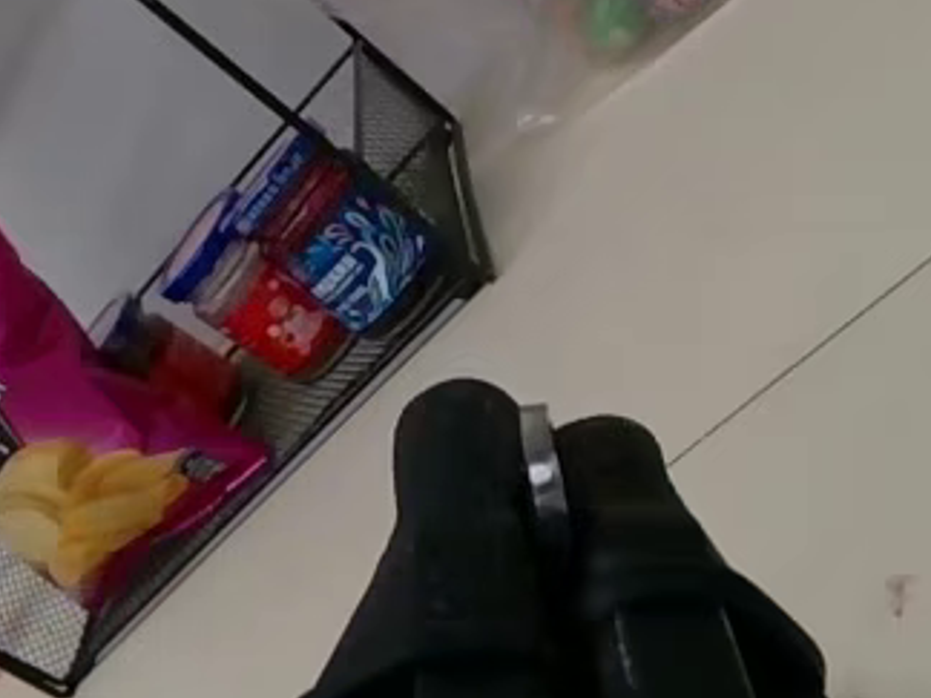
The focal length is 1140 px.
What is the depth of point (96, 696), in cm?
51.2
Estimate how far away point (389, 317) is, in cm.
45.9
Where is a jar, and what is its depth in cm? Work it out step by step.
Position in the image: (242, 297)
Edges: (189, 233), (308, 377)
Size in pixels = √((308 - 189)² + (377 - 233)²) = 187 px
Physical size ≈ 8.3 cm
Depth = focal length × physical size / size in pixels = 1140 × 8.3 / 187 = 50.6 cm
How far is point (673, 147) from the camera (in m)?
0.391
